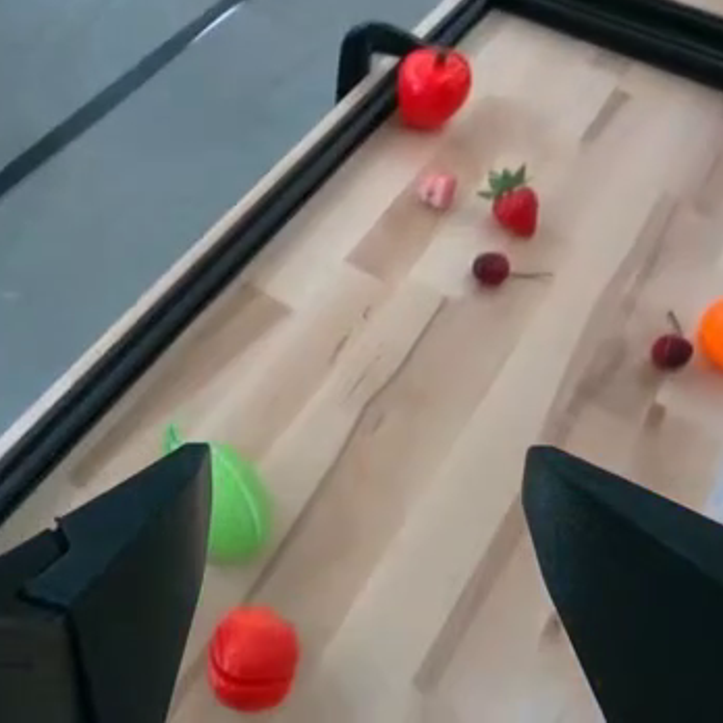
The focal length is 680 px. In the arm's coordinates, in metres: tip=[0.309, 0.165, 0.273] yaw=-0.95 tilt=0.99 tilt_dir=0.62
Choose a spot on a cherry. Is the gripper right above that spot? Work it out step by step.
Cherry: at (670, 352)
Spot straight below the gripper: below the picture
Offset right in the picture ≈ 0.211 m
Offset up in the picture ≈ 0.198 m
Picture right, in the arm's axes = (cos(yaw), sin(yaw)) = (cos(-0.95), sin(-0.95)) = (0.582, -0.813)
Picture up, in the arm's axes = (-sin(yaw), cos(yaw)) = (0.813, 0.582)
Move = offset right × picture right + offset up × picture up = 0.211 × (0.582, -0.813) + 0.198 × (0.813, 0.582) = (0.284, -0.056) m
Goal = tip + move = (0.309, 0.165) + (0.284, -0.056) = (0.593, 0.109) m
Length of the move = √(0.284² + (-0.056)²) = 0.289 m
Lined up (within 0.02 m)? 0.289 ≥ 0.02, so no
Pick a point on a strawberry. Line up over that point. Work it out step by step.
Strawberry: at (514, 196)
Spot straight below the gripper: below the picture
Offset right in the picture ≈ 0.133 m
Offset up in the picture ≈ 0.323 m
Picture right, in the arm's axes = (cos(yaw), sin(yaw)) = (cos(-0.95), sin(-0.95)) = (0.582, -0.813)
Picture up, in the arm's axes = (-sin(yaw), cos(yaw)) = (0.813, 0.582)
Move = offset right × picture right + offset up × picture up = 0.133 × (0.582, -0.813) + 0.323 × (0.813, 0.582) = (0.340, 0.080) m
Goal = tip + move = (0.309, 0.165) + (0.340, 0.080) = (0.649, 0.245) m
Length of the move = √(0.340² + 0.080²) = 0.349 m
Lined up before the move (within 0.02 m)? 0.349 ≥ 0.02, so no
